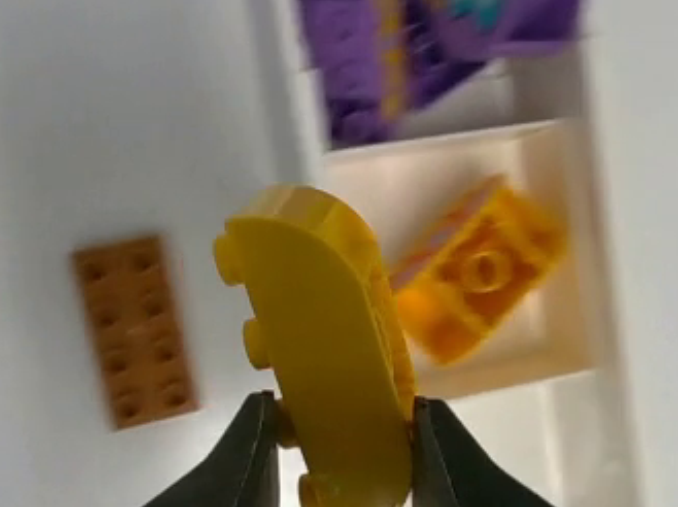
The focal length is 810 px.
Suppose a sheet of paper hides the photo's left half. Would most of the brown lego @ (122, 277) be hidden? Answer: Yes
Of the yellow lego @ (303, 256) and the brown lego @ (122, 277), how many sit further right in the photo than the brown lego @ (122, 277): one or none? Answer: One
